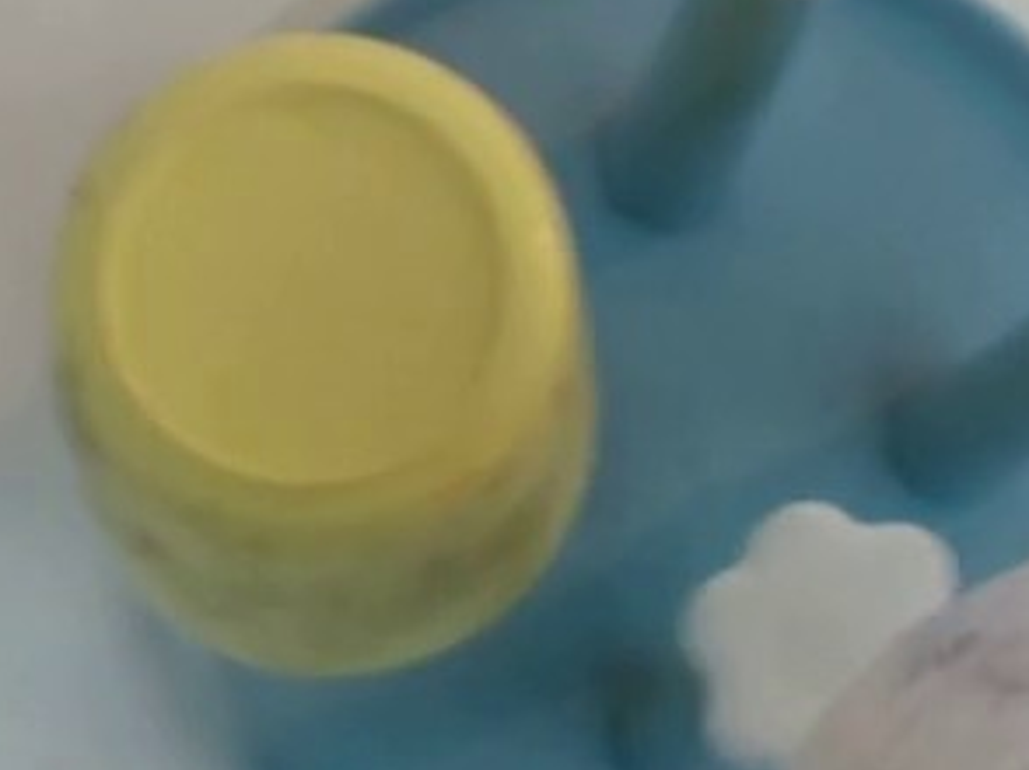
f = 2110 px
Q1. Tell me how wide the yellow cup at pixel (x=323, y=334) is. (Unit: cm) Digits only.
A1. 5.7

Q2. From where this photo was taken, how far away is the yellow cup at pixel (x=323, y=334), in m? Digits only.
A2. 0.222

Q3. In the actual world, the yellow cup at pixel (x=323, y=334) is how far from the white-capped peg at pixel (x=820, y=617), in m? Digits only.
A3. 0.061

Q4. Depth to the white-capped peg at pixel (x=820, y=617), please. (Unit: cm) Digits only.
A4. 23.0

